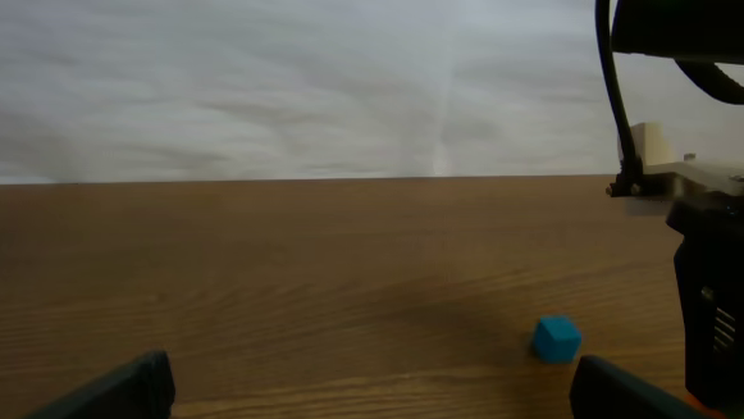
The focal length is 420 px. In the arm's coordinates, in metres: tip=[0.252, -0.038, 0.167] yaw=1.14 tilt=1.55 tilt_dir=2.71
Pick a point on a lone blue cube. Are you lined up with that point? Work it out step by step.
Lone blue cube: at (556, 340)
Spot straight below the gripper: below the image
Error right in the image ≈ 0.150 m
Error up in the image ≈ 0.191 m
Image right, in the arm's axes = (cos(yaw), sin(yaw)) = (cos(1.14), sin(1.14)) = (0.418, 0.909)
Image up, in the arm's axes = (-sin(yaw), cos(yaw)) = (-0.909, 0.418)
Move = error right · image right + error up · image up = 0.150 · (0.418, 0.909) + 0.191 · (-0.909, 0.418) = (-0.111, 0.216) m
Goal = tip + move = (0.252, -0.038) + (-0.111, 0.216) = (0.141, 0.178) m
Distance to move = √((-0.111)² + 0.216²) = 0.243 m
Lined up (within 0.02 m)? 0.243 ≥ 0.02, so no
